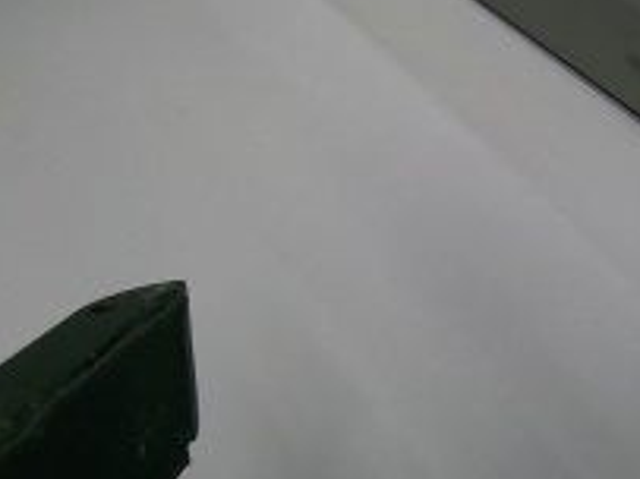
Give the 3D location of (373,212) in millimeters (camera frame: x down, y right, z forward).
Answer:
(-7, 14, 177)

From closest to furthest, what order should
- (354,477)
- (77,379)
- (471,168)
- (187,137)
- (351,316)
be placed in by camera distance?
(77,379)
(354,477)
(351,316)
(471,168)
(187,137)

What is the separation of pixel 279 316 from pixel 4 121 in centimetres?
10.8

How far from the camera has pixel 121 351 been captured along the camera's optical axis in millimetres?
74

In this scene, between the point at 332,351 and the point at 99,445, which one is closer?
the point at 99,445

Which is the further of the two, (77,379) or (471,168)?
(471,168)

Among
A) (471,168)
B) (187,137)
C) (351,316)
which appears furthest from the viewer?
(187,137)

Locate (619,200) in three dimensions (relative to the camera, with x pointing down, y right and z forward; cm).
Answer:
(-1.0, 7.8, 16.9)

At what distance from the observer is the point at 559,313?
0.497 feet

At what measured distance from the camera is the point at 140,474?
0.077 meters

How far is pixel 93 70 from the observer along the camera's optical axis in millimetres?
226

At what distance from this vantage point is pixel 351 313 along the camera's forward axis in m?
0.160

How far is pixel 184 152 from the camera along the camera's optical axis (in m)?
0.199

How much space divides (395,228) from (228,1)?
0.114 m

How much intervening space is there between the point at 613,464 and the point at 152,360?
9.6cm

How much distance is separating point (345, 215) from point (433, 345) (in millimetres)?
44

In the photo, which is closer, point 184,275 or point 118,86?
point 184,275

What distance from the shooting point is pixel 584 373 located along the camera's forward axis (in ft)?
0.464

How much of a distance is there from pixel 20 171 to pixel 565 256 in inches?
5.73

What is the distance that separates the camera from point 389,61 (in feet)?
0.701

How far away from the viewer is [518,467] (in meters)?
0.131

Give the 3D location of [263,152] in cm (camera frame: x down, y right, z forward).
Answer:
(-2.4, -1.4, 19.5)

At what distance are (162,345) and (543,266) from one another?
0.106 meters
